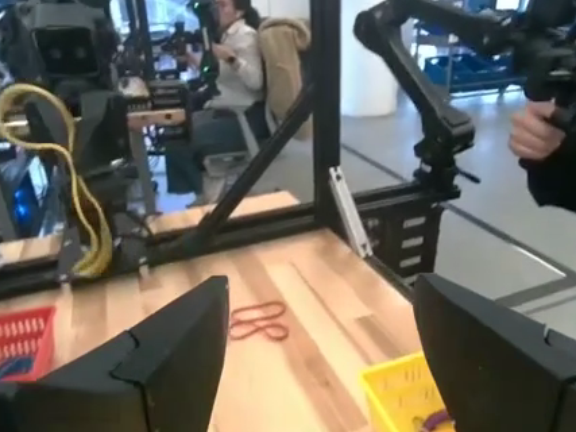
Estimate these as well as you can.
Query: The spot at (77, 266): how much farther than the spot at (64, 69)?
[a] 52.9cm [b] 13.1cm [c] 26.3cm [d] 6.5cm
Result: c
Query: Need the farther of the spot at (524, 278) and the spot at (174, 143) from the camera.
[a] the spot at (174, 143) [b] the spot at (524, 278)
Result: b
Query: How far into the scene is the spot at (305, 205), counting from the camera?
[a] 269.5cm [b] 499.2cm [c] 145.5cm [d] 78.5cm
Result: d
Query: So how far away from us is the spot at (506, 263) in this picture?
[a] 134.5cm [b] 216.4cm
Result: b
